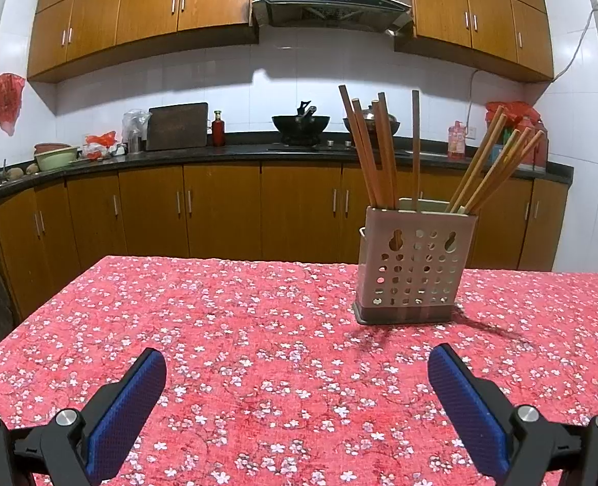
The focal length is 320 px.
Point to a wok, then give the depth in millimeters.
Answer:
(301, 123), 1536 millimeters

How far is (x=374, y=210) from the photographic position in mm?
319

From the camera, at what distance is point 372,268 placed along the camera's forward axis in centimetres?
34.7

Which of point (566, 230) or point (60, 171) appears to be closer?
point (60, 171)

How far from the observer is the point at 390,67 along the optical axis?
1.80 meters

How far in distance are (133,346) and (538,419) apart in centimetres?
35.8

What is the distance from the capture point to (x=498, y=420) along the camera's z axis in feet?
0.20

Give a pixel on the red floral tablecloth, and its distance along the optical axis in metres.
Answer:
(278, 386), 0.269 metres

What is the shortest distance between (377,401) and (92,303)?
393 millimetres

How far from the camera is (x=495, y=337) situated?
331 mm

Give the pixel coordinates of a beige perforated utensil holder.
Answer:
(417, 266)

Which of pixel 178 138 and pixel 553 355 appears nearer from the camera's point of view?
pixel 553 355

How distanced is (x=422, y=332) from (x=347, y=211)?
1.20m

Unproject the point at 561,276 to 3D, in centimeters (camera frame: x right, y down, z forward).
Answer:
(57.2, 6.4, 50.9)

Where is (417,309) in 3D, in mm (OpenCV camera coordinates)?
(147, 80, 365)

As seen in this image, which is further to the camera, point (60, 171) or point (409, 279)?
point (60, 171)

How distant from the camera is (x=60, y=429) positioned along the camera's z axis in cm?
5.3

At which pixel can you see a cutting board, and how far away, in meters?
(176,125), 1.835 meters

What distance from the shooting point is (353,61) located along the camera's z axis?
5.864 feet

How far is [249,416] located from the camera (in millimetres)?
232

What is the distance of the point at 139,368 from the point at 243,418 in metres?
0.17

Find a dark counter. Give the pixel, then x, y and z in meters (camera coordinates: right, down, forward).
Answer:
[196, 156], at (-0.486, -0.417, 1.418)
